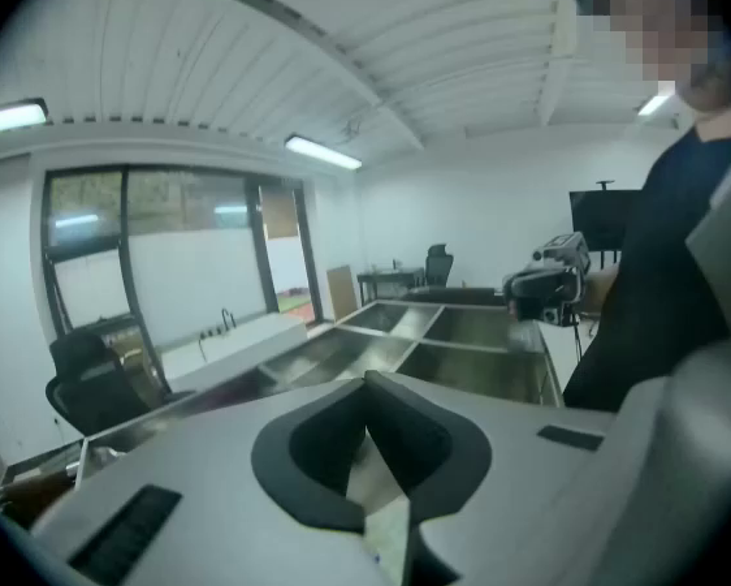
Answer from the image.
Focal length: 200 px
Q: How far back from the lens is the spot at x=288, y=327?
1. 6.4ft
2. 13.9ft
A: 1
Q: Let me know the depth of the spot at x=507, y=195.
1. 3.2ft
2. 6.8ft
3. 9.9ft
4. 4.7ft
A: 2
Q: How far is the spot at x=470, y=283 from me, looking through this camera?
1. 8.8ft
2. 4.3ft
A: 1
Q: Please verify whether the lens is less than 8ft from the spot at x=238, y=349.
1. Yes
2. No
A: 1
